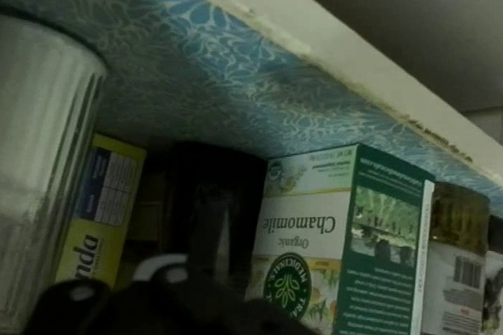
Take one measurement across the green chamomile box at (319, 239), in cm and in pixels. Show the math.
True size ≈ 10.2 cm
Endpoints: (257, 234), (427, 250)
Size in the image = √((427 − 257)² + (250 − 234)²) = 171 px
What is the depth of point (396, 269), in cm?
29.3
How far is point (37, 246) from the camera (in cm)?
20.7
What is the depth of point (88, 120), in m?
0.227
